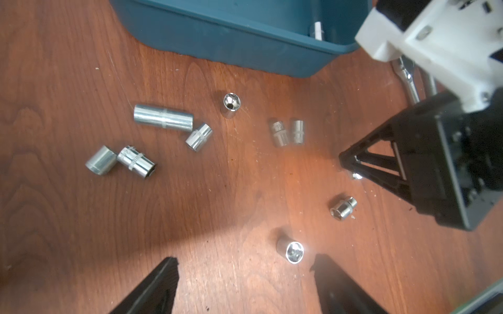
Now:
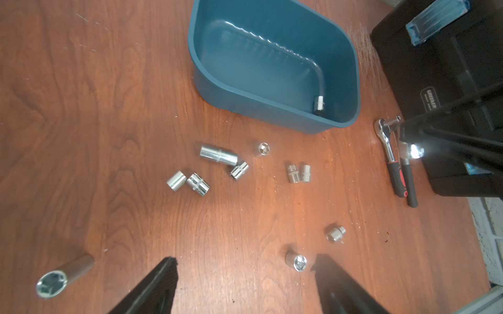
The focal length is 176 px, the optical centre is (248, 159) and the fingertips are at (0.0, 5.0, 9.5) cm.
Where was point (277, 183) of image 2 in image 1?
[259, 149]
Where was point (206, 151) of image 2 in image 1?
[143, 113]
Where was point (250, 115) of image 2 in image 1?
[208, 55]
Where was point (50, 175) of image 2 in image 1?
out of view
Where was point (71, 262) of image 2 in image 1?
out of view
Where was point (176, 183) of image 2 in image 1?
[101, 164]
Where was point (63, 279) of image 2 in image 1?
out of view
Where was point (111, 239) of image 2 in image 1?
[15, 251]
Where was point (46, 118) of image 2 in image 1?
out of view
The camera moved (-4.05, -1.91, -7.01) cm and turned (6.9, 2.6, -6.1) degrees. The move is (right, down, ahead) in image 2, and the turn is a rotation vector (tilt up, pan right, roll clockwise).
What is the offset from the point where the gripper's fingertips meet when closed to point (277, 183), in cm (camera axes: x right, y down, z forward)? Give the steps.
Same point in image 1: (259, 149)
Lens distortion: small
Without the rotation = (259, 149) rotated by (-6.9, -2.6, 6.1) degrees = (251, 171)
Shift in x = 251 − 277 = -26 px
Pixels from centre = 251 − 248 = 3 px
Depth = (focal length × move right − pixels from centre × move ahead) ÷ shift = (176 × (-4.05) − 3 × (-7.01)) ÷ (-26) = (-712.8 − (-21.03)) ÷ (-26) = -691.77 ÷ (-26) = 26.6 cm
Right of the camera ≈ 4.4 cm
Down from the camera ≈ 3.4 cm
Offset = (right, down, depth) − fingertips = (4.4, 3.4, 26.6) − (0.0, 5.0, 9.5) = (4.4, -1.6, 17.1) cm
Would the fingertips close on that exact spot? no
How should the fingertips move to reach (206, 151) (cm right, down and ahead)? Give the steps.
Same point in image 1: (143, 113)
Lens distortion: small
Without the rotation = (143, 113) rotated by (-6.9, -2.6, 6.1) degrees = (139, 123)
Shift in x = 139 − 206 = -67 px
Pixels from centre = 139 − 248 = -109 px
Depth = (focal length × move right − pixels from centre × move ahead) ÷ shift = (176 × (-4.05) − (-109) × (-7.01)) ÷ (-67) = (-712.8 − 764.09) ÷ (-67) = -1476.89 ÷ (-67) = 22.0 cm
Right of the camera = (x − centre x) × depth ÷ focal length = (206 − 248) × 22.0 ÷ 176 = -5.2 cm
Down from the camera = (y − centre y) × depth ÷ focal length = (151 − 159) × 22.0 ÷ 176 = -1.0 cm
Offset = (right, down, depth) − fingertips = (-5.2, -1.0, 22.0) − (0.0, 5.0, 9.5) = (-5.2, -6.0, 12.5) cm
Would the fingertips close on that exact spot? no
